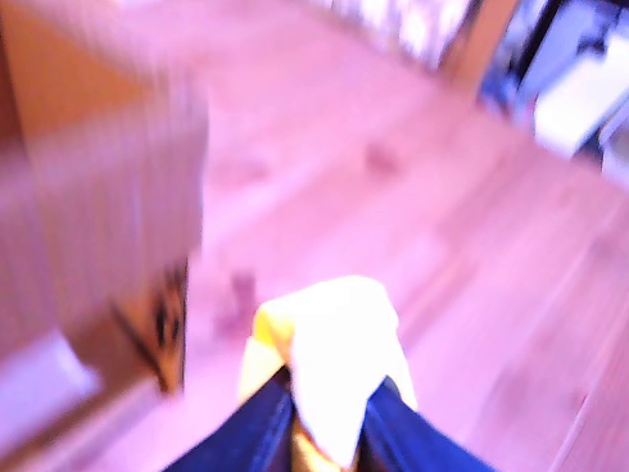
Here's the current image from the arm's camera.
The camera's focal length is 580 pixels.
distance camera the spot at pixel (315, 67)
Looking through the camera, the spot at pixel (315, 67) is about 0.665 metres away.

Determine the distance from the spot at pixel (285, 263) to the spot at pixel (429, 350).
A straight line from the spot at pixel (285, 263) to the spot at pixel (429, 350) would be 0.118 metres long.

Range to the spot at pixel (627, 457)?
The spot at pixel (627, 457) appears at a camera distance of 0.353 metres.

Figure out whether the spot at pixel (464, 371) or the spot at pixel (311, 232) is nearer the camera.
Measured from the camera, the closer of the spot at pixel (311, 232) and the spot at pixel (464, 371) is the spot at pixel (464, 371).

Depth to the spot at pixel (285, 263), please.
The spot at pixel (285, 263) is at a depth of 0.422 metres.

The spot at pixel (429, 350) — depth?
The z-distance from the camera to the spot at pixel (429, 350) is 0.387 metres.

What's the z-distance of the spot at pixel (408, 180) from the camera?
The spot at pixel (408, 180) appears at a camera distance of 0.529 metres.

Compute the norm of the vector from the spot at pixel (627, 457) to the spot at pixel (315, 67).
The actual distance between the spot at pixel (627, 457) and the spot at pixel (315, 67) is close to 0.489 metres.

